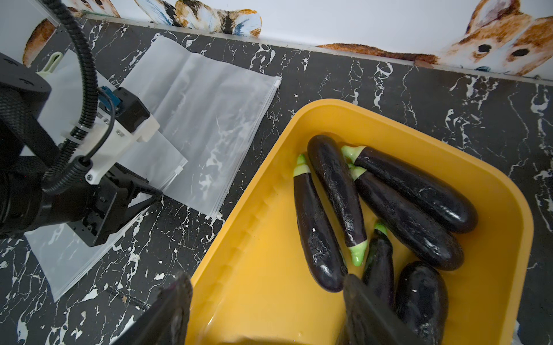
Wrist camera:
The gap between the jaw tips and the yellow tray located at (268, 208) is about one hundred seventy-one millimetres.
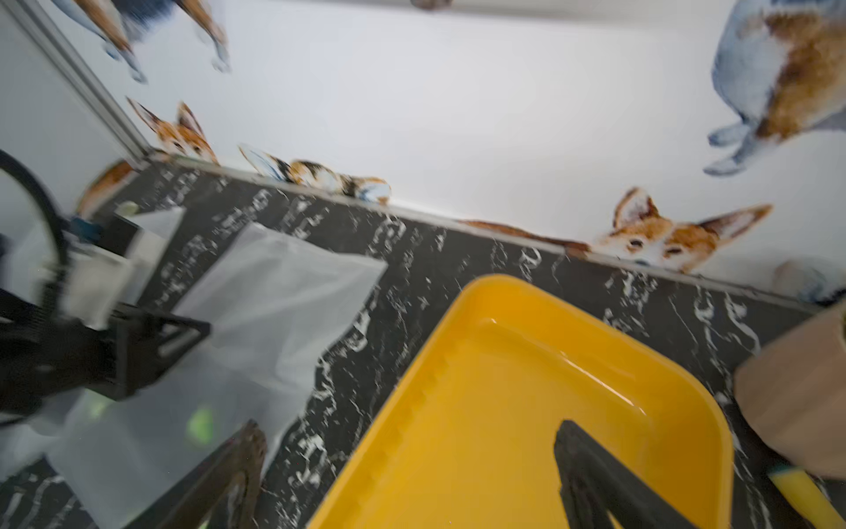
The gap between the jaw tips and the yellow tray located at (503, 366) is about two hundred seventy-five millimetres.
